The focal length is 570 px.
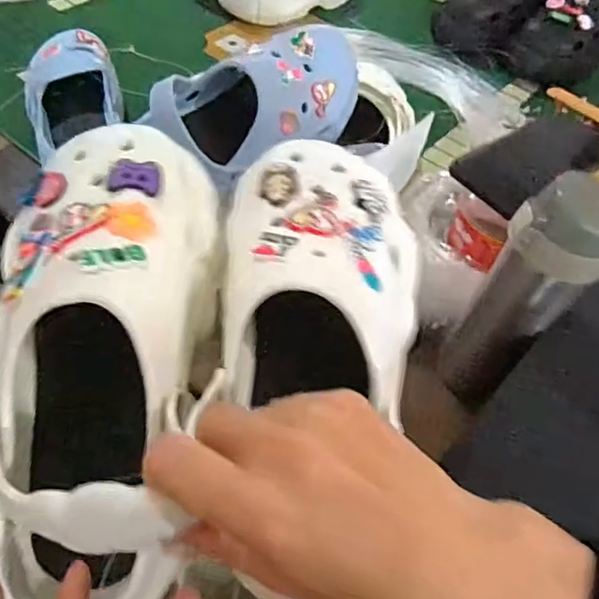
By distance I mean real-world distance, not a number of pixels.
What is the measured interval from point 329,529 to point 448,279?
0.388 meters

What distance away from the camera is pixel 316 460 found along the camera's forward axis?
7.42 inches

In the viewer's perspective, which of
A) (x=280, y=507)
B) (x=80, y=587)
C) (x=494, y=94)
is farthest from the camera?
(x=494, y=94)

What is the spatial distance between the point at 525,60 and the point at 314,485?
0.875 meters

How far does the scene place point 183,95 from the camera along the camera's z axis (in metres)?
0.514

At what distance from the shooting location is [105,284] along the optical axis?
0.810 feet

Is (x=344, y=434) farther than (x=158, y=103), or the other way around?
(x=158, y=103)

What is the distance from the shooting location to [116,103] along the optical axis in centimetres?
66.7

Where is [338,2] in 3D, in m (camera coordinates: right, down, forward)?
(0.065, -0.497, 0.963)

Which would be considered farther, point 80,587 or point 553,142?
point 553,142

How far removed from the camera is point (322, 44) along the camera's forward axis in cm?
54.4

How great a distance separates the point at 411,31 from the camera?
110.2 centimetres

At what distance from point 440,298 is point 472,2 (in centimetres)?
58.0

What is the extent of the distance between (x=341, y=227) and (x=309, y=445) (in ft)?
0.506

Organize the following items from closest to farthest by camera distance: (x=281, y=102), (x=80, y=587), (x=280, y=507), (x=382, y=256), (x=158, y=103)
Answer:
(x=280, y=507) < (x=80, y=587) < (x=382, y=256) < (x=158, y=103) < (x=281, y=102)

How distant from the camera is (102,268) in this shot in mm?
254

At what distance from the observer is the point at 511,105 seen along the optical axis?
0.831 m

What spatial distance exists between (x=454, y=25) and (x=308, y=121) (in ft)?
1.678

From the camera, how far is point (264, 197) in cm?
32.5

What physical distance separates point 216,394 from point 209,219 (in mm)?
114

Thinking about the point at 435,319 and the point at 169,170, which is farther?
the point at 435,319

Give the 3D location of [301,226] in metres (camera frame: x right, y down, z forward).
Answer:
(0.001, -0.040, 0.311)

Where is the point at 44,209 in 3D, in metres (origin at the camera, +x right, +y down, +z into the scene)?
(-0.132, -0.046, 0.291)
